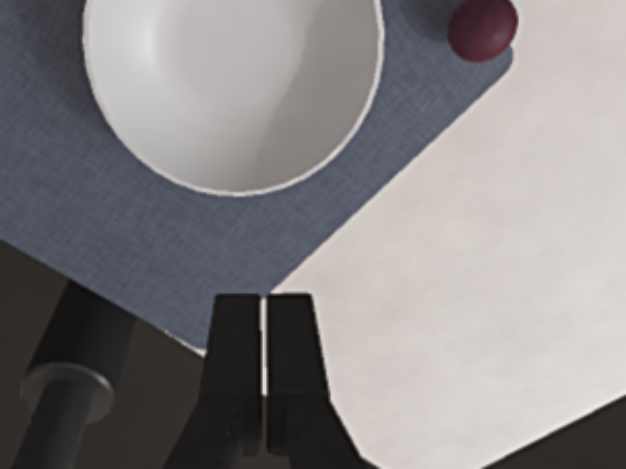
Guess how far the bowl at pixel (234, 36) is from the lens. In inches, please.
Answer: 13.1
Guess how far the ball at pixel (482, 27) is from the lens. In inches, please.
Answer: 12.5
Guess how far point (89, 52) is from the lens. In inches, please.
Answer: 11.5
Guess how far point (176, 112) is from the lens. In inches, please.
Answer: 13.7
